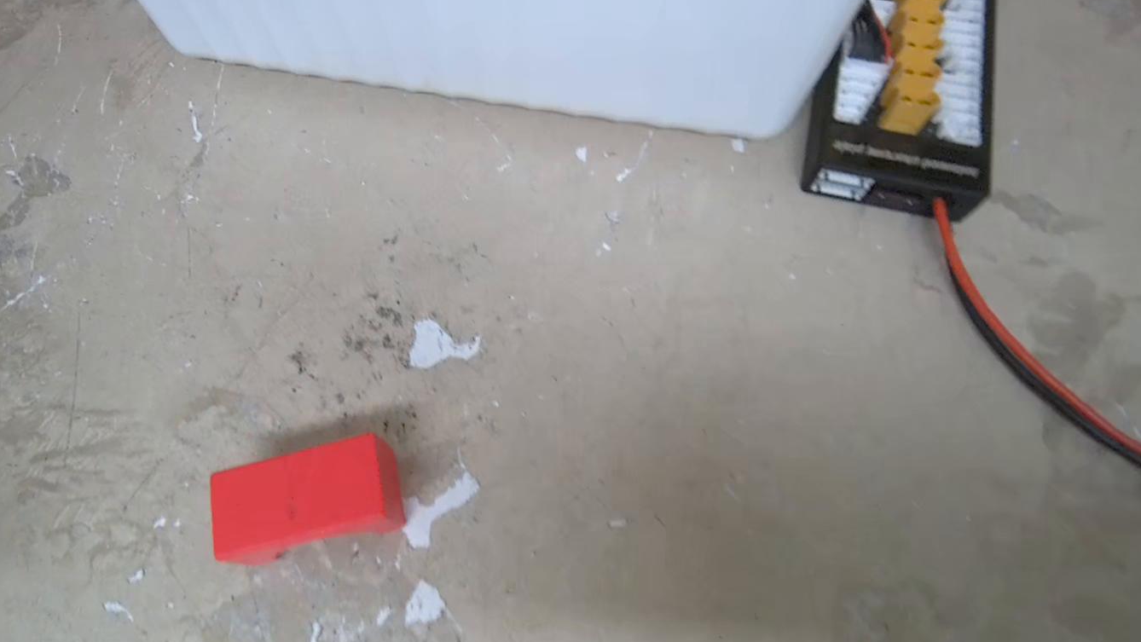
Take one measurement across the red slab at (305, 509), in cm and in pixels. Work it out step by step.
Real size ≈ 2.9 cm
Edges: (292, 454), (314, 541)
Size in pixels = √((314 - 292)² + (541 - 454)²) = 90 px
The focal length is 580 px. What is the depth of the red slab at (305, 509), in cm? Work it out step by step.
Depth = focal length × real size / size in pixels = 580 × 2.9 / 90 = 18.7 cm
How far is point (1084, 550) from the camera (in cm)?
20.4
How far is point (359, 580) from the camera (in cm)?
21.9
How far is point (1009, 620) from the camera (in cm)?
19.9
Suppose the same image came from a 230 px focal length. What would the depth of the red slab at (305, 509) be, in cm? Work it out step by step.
Depth = focal length × real size / size in pixels = 230 × 2.9 / 90 = 7.4 cm
